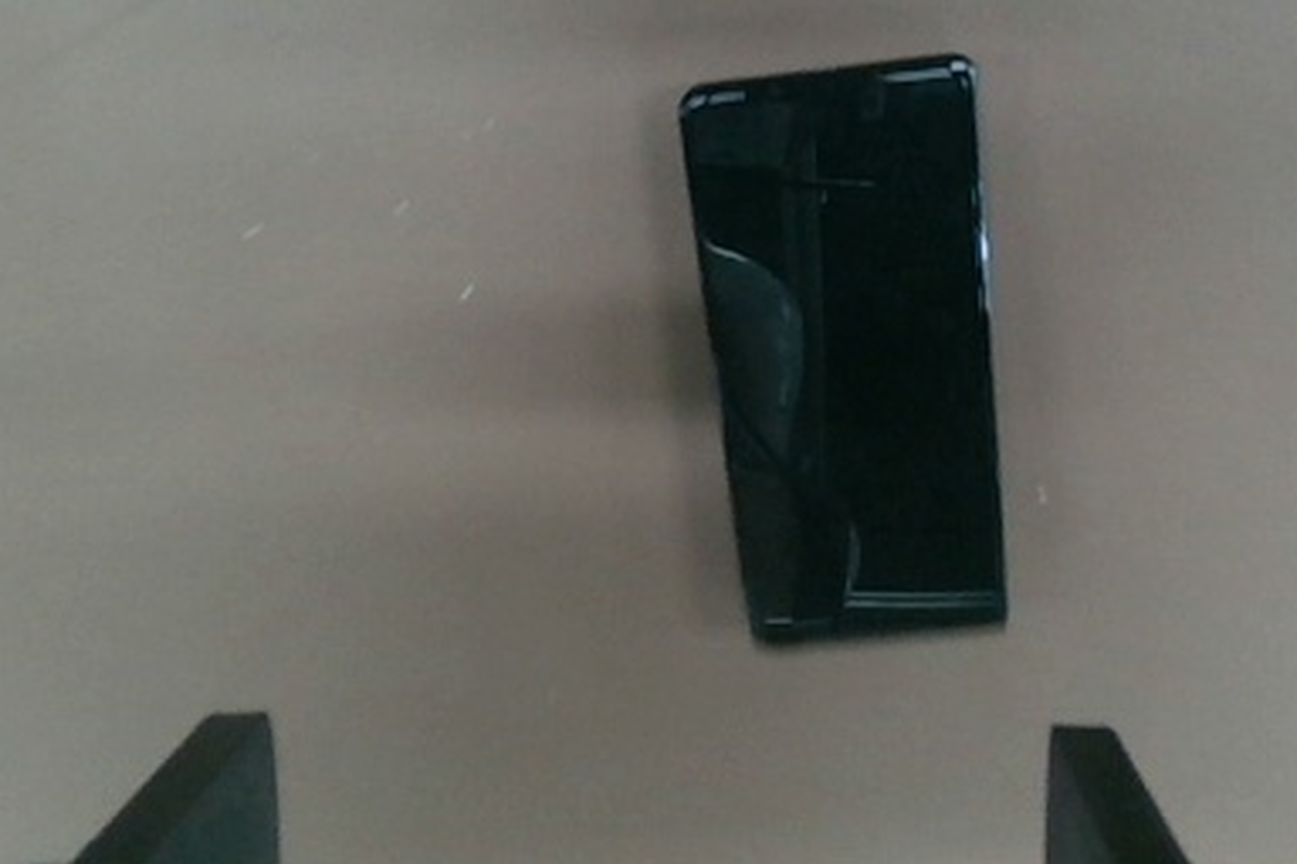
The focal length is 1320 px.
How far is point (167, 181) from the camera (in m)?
0.32
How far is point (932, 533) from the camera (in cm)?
35.3
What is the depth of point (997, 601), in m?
0.36
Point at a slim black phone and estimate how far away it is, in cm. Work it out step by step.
Location: (838, 194)
Edge pixels: (715, 361), (988, 337)
Span in pixels = sqrt((988 - 715)^2 + (361 - 337)^2) = 274 px
Actual span: about 7.0 cm
Depth = focal length * actual span / span in pixels = 1320 * 7.0 / 274 = 33.7 cm
